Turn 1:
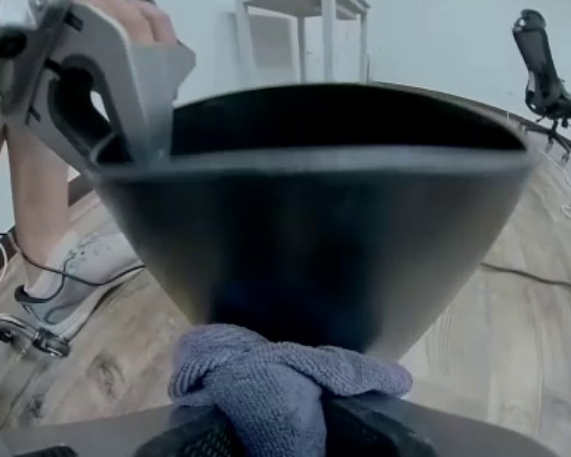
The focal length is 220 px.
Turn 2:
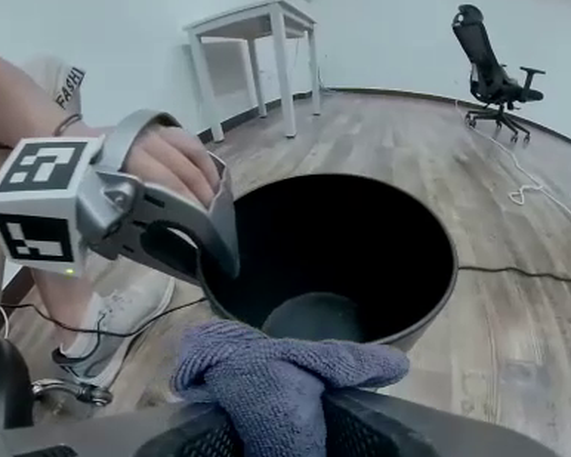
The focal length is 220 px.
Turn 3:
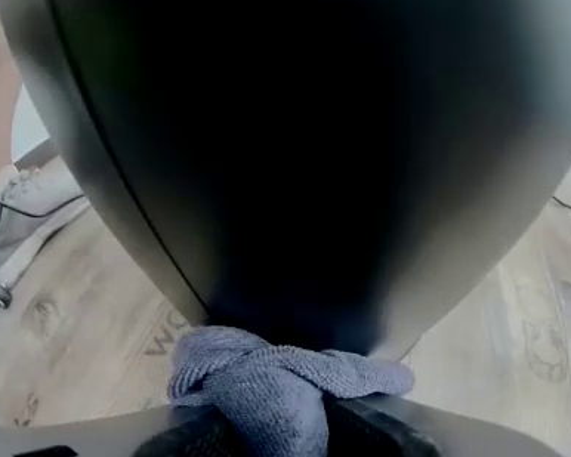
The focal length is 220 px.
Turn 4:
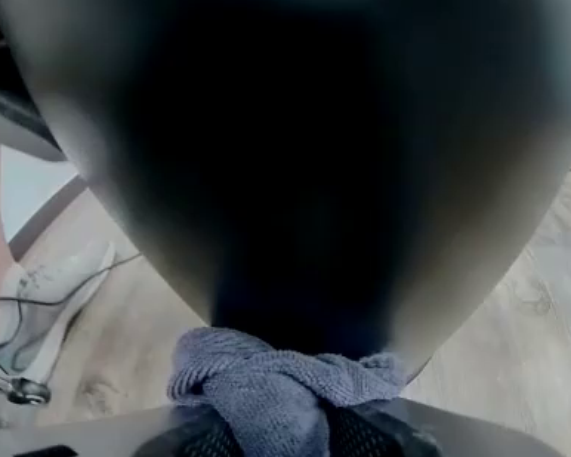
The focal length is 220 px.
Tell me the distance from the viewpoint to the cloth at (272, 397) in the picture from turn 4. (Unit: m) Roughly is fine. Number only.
0.06
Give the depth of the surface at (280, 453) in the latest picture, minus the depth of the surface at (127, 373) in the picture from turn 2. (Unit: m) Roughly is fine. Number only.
-0.28
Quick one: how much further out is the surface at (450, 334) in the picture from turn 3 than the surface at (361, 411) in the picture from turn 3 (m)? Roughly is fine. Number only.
0.07
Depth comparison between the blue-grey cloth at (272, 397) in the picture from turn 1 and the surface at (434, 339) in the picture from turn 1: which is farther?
surface at (434, 339) in the picture from turn 1
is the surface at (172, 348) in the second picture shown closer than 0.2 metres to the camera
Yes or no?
No
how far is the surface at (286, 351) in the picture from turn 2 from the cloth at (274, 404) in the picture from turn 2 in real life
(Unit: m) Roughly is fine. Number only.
0.02
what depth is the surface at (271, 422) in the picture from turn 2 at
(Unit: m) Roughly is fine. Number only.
0.07
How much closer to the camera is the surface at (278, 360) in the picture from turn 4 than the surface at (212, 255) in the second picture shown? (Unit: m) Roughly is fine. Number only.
0.12
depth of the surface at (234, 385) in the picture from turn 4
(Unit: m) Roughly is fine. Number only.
0.06
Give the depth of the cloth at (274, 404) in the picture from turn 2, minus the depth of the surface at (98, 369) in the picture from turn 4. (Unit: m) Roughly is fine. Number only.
-0.13
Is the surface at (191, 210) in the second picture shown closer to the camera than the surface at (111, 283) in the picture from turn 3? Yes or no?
Yes
